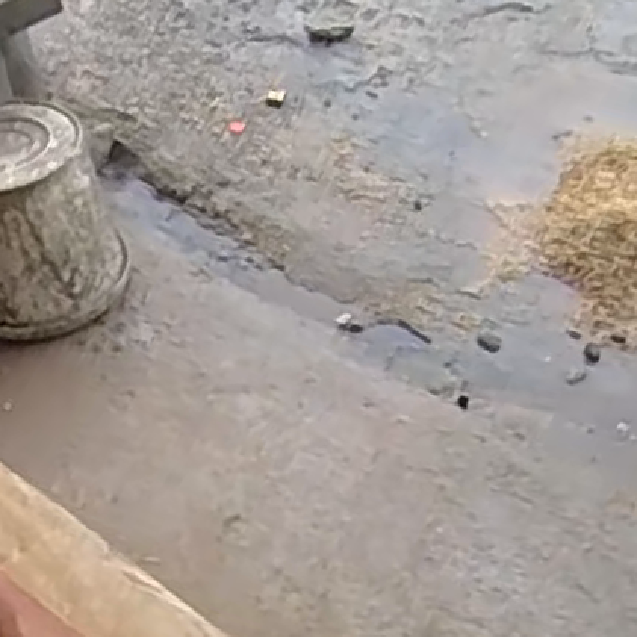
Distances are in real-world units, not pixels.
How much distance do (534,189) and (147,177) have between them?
2.595 ft

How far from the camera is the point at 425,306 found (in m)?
1.75

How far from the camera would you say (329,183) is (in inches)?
77.62

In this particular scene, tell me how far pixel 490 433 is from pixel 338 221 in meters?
0.57

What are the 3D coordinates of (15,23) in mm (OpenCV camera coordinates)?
(-500, -487, 1590)

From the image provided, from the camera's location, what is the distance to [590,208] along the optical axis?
1866 millimetres

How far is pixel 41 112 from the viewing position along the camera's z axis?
160.2 cm

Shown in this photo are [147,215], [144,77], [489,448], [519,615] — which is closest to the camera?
[519,615]

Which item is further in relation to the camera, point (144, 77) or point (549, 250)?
point (144, 77)

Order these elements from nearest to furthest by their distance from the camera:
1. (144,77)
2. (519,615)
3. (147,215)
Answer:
(519,615) → (147,215) → (144,77)

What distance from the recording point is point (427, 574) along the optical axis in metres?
1.34

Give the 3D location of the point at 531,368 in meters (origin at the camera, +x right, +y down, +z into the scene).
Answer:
(0.366, 0.086, 1.658)

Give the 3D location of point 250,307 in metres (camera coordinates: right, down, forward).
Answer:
(-0.122, -0.020, 1.749)

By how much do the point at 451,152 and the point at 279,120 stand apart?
38.2 centimetres

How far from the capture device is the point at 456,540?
54.23 inches

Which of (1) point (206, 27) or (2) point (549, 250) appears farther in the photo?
(1) point (206, 27)

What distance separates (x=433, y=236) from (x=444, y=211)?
80 millimetres

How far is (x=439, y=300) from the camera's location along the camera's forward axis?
5.743 feet

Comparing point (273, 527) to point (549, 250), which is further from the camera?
point (549, 250)

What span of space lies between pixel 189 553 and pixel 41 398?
0.39 m

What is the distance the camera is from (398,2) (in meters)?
2.47

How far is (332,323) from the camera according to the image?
1730 mm

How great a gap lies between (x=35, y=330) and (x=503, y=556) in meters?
0.86
